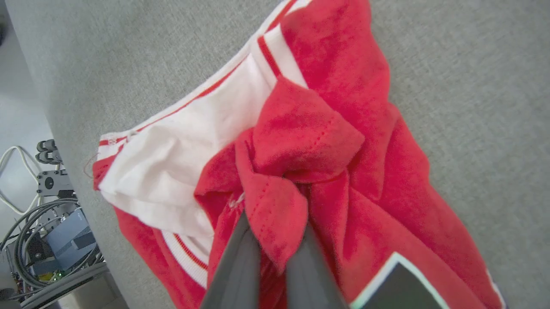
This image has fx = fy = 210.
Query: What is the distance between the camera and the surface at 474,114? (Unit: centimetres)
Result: 10.2 centimetres
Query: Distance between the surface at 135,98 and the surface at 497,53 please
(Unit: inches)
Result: 8.6 inches
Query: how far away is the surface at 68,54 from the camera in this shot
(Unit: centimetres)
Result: 16.6 centimetres
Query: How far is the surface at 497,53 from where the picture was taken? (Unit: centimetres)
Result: 10.2 centimetres
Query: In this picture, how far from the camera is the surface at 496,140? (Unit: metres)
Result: 0.100 metres
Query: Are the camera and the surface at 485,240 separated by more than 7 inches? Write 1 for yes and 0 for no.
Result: 0
